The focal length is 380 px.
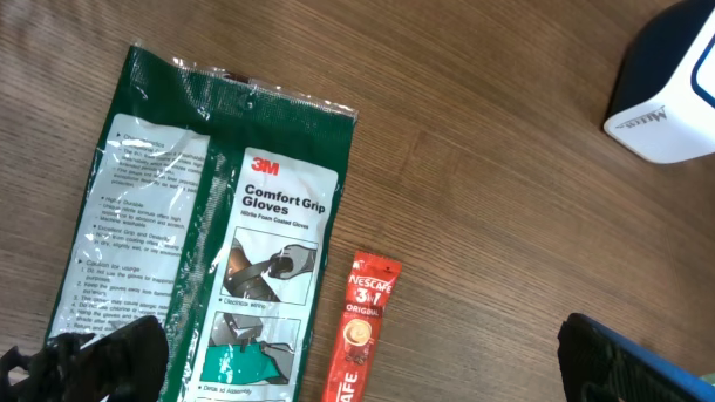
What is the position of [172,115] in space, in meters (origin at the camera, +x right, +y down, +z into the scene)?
(-0.104, -0.048, 0.216)

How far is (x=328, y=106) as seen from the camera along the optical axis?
0.830 feet

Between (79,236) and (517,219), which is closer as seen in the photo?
(79,236)

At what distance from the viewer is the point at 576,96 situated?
32.5 cm

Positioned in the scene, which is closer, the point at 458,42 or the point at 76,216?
the point at 76,216

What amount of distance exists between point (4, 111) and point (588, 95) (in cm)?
41.2

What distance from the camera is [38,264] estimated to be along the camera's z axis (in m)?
0.200

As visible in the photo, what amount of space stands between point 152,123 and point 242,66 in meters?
0.064

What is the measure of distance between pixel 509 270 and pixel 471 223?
0.050 m

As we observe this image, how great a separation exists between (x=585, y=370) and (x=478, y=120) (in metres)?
0.237

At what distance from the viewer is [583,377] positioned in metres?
0.081

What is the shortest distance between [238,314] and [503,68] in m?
0.265

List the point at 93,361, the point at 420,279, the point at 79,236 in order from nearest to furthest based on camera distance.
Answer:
the point at 93,361
the point at 79,236
the point at 420,279

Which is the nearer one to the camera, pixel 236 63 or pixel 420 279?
pixel 236 63

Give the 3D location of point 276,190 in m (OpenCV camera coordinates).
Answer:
(-0.048, -0.006, 0.225)

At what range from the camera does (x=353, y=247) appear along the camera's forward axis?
254mm

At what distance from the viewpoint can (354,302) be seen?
9.55 inches

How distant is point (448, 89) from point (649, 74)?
0.553 ft

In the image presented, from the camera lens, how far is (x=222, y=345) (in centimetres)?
20.9

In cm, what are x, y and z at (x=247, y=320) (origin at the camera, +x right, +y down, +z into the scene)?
(-6.2, 6.7, 21.5)

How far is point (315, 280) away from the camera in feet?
0.772

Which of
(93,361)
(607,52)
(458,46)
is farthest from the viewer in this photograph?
(607,52)

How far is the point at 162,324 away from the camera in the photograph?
0.300 ft
